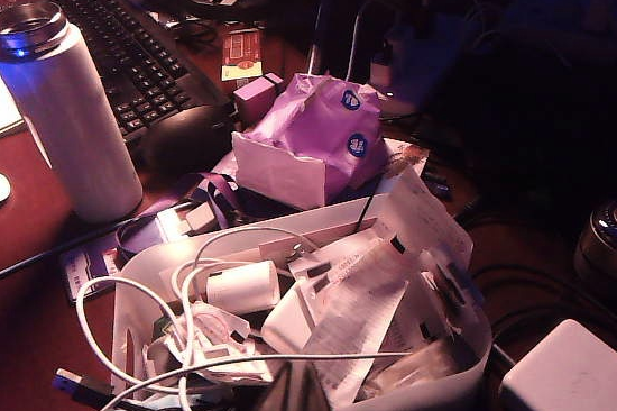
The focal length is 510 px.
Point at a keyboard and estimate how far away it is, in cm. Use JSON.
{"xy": [150, 83], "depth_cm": 60.7}
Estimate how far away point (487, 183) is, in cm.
50.7
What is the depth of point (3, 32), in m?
0.367
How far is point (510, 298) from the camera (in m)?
0.422
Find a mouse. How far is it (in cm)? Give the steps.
Location: (185, 143)
Edge pixels: (143, 158), (232, 128)
Size in pixels = sqrt((232 - 143)^2 + (158 - 128)^2) = 94 px
Real size ≈ 9.6 cm
Distance = focal length * real size / size in pixels = 510 * 9.6 / 94 = 52.1 cm
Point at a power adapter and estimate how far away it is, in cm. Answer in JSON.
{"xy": [574, 390], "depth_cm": 33.7}
